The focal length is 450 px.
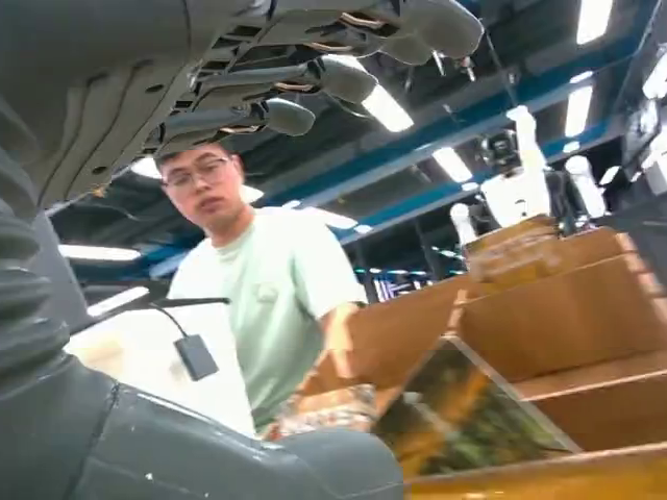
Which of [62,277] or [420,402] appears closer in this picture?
[420,402]

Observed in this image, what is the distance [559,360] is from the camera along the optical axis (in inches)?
9.38

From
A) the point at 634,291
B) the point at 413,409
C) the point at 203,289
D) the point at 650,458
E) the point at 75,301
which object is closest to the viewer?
the point at 650,458

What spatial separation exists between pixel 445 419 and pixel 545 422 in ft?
0.106

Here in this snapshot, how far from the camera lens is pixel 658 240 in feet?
3.909

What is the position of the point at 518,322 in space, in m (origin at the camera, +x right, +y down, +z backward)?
(0.105, 0.041, -0.248)

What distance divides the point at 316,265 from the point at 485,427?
839 millimetres

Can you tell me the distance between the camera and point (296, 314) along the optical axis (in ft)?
3.374

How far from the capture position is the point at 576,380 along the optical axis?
223mm

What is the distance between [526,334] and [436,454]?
120 millimetres

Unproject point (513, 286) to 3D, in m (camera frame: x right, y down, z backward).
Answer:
(0.102, 0.021, -0.250)

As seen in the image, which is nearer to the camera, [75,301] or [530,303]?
[530,303]

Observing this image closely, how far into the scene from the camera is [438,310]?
0.981 feet

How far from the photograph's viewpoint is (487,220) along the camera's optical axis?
2.089m

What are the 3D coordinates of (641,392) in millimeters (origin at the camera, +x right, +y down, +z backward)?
(102, 47, -141)

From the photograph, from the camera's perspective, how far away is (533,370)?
0.246 metres

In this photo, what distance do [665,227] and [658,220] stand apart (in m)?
0.028

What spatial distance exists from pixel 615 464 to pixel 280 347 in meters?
0.942

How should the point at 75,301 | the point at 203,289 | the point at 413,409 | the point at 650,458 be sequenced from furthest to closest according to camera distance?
1. the point at 203,289
2. the point at 75,301
3. the point at 413,409
4. the point at 650,458

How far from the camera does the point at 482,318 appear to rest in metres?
0.258

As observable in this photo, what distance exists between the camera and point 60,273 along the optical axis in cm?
70.1

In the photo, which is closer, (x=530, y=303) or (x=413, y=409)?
(x=413, y=409)
